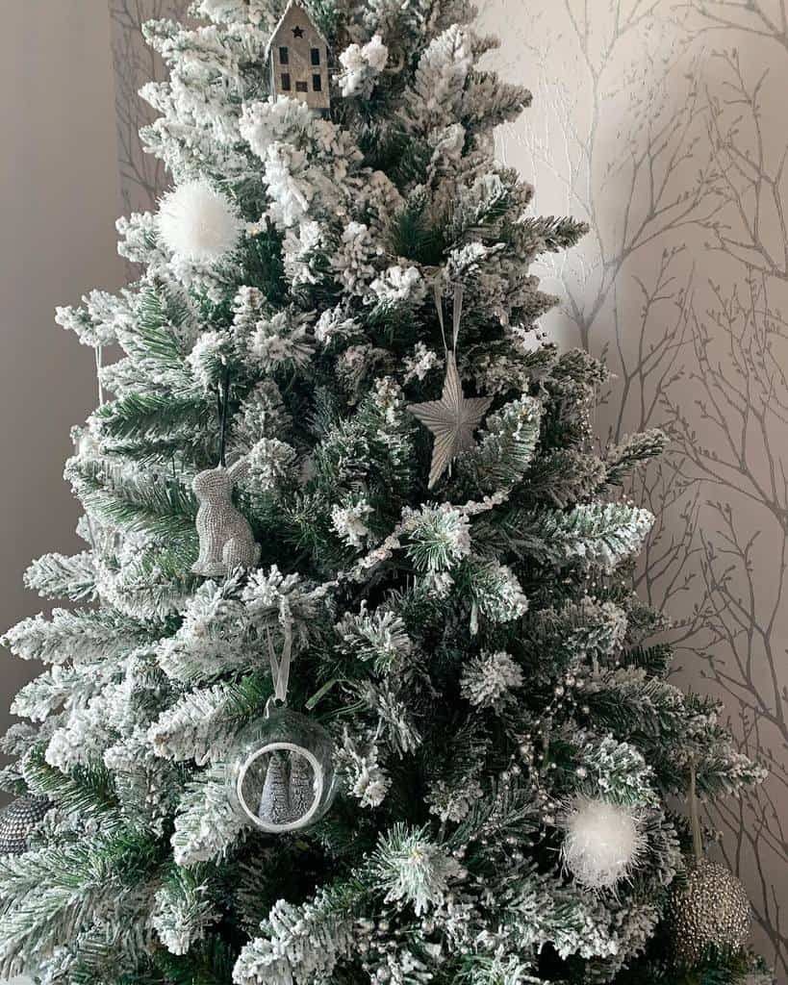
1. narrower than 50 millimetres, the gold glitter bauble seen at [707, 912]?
no
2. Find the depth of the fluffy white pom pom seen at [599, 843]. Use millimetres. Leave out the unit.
898
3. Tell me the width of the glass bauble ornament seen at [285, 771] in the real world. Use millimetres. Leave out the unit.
93
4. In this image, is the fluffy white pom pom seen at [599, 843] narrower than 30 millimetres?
no
